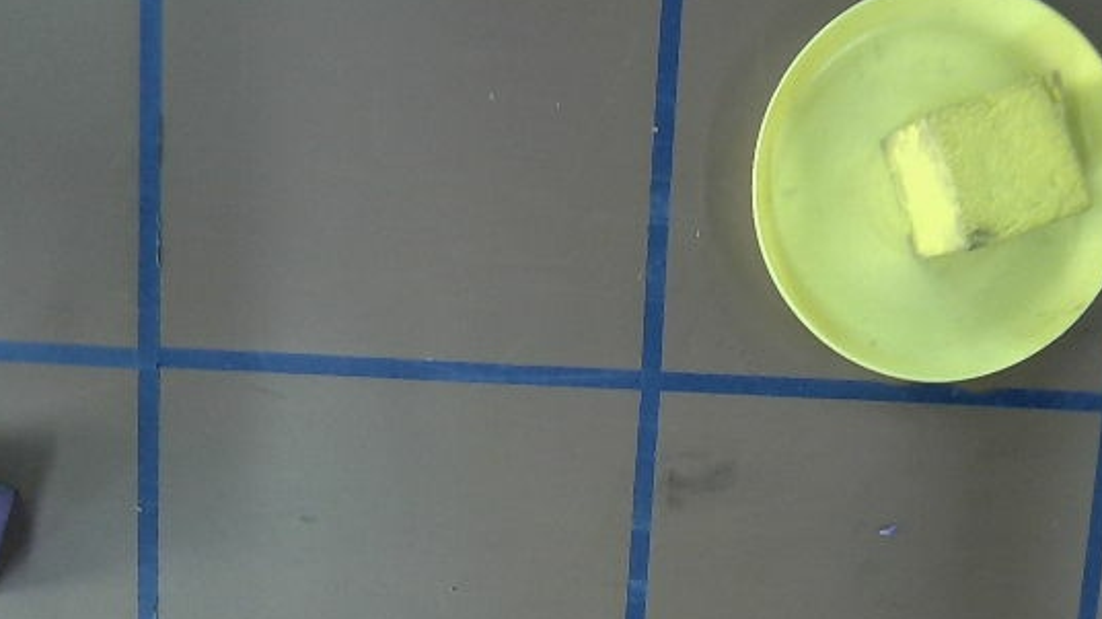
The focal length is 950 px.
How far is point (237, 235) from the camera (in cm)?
45.2
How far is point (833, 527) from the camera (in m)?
0.485
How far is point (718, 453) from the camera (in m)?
0.477
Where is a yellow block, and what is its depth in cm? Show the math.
Position in the image: (985, 167)
Opposite edges: (963, 101), (1006, 236)
Size in the image = sqrt((1006 - 963)^2 + (236 - 101)^2) = 142 px
Real size: about 6.0 cm
Depth = focal length * real size / size in the image = 950 * 6.0 / 142 = 40.1 cm
